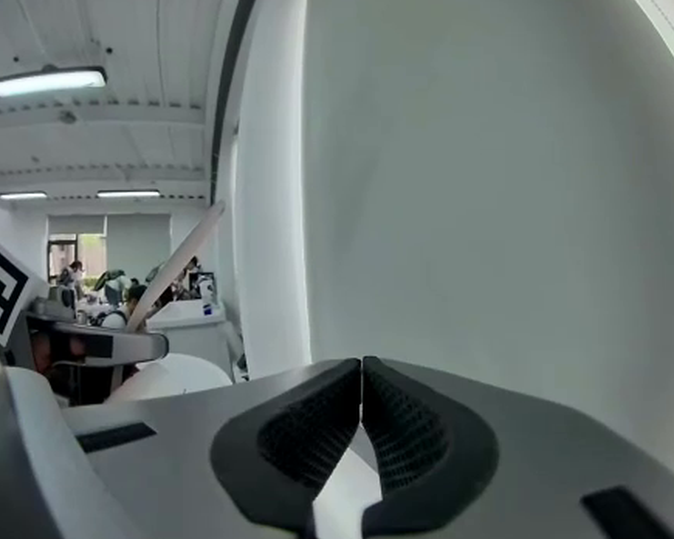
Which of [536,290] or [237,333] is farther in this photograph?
[237,333]

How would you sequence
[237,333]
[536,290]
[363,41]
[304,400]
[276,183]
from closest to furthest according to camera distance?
1. [304,400]
2. [536,290]
3. [363,41]
4. [276,183]
5. [237,333]

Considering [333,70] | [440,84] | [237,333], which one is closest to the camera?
[440,84]

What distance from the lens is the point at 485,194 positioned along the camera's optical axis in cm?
22.1

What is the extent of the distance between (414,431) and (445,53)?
40.0 centimetres

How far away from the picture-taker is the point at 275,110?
0.674 meters

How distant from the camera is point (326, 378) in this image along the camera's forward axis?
0.301 ft

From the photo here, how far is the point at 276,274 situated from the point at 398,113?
53.6 centimetres

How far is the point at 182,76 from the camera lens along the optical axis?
63.19 inches

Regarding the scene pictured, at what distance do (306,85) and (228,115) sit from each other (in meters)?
1.986

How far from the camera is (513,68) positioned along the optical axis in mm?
156

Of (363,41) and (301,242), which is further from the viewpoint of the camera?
(301,242)

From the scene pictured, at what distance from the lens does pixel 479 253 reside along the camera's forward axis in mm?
239

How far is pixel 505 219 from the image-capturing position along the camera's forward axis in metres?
0.206

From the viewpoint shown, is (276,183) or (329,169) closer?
(329,169)

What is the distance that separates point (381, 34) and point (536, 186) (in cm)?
41.8

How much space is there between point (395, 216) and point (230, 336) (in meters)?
1.581

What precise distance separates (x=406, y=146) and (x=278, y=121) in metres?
0.559

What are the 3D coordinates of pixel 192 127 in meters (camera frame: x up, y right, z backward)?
(1.584, -1.716, -2.225)

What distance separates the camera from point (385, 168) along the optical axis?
36.2 centimetres

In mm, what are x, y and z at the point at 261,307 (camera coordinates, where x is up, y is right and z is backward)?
(-114, -224, -686)

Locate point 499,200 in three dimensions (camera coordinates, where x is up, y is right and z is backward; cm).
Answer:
(7.1, 17.4, -20.9)

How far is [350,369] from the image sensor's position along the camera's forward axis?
10.2 cm
